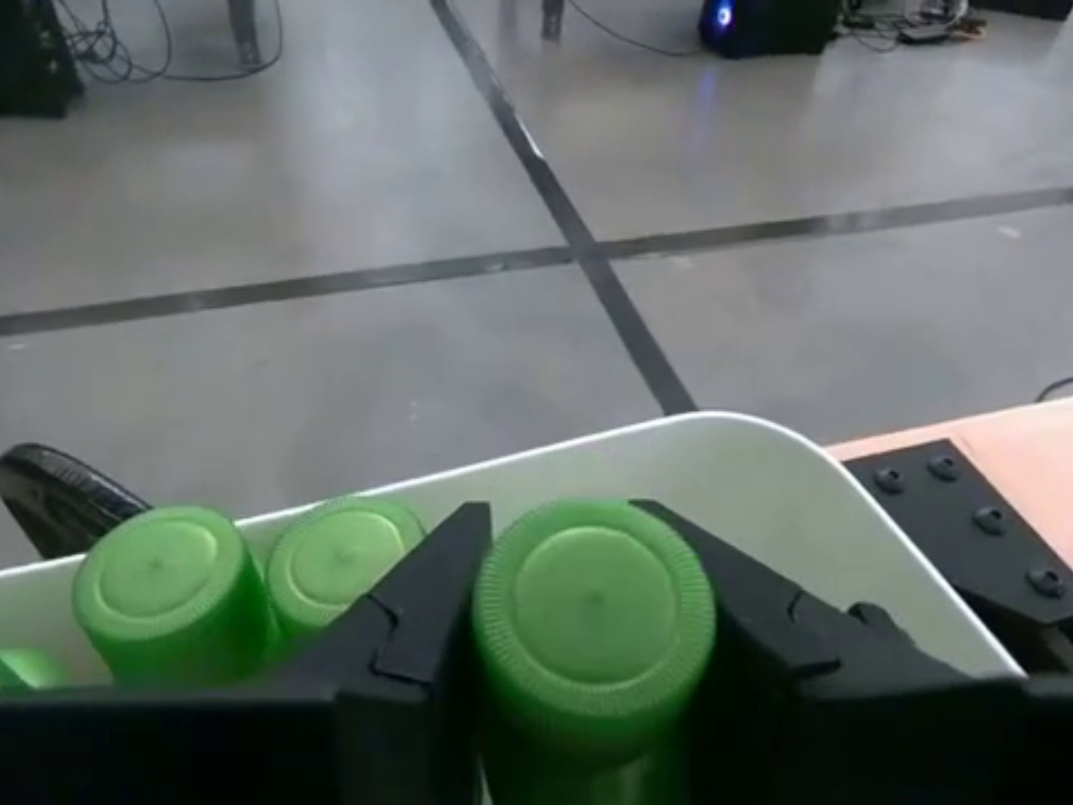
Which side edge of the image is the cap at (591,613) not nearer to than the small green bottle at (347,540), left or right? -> Left
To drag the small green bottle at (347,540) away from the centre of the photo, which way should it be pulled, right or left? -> Left
